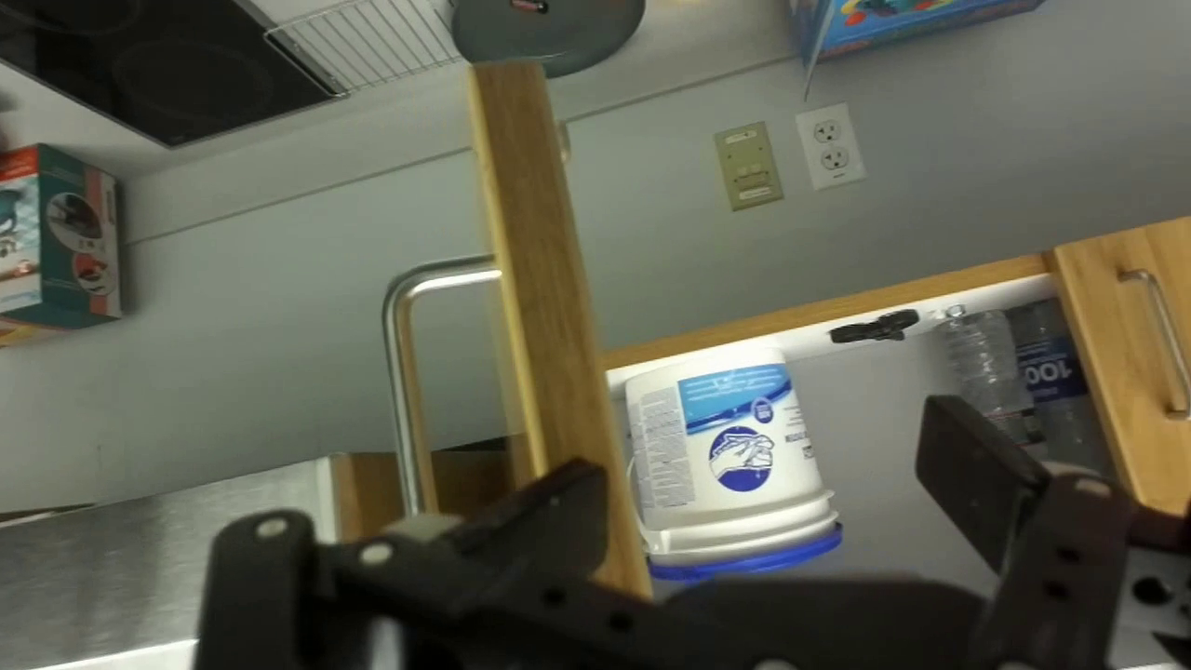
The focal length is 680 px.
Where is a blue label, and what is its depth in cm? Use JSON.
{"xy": [1048, 359], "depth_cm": 69.3}
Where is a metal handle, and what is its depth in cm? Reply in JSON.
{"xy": [1139, 275], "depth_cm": 49.6}
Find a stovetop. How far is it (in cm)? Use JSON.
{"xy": [171, 63], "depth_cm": 85.4}
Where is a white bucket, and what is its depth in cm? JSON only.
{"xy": [738, 513], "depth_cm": 59.1}
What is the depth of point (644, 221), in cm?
96.8
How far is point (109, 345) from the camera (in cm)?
109.6
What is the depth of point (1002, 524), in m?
0.126
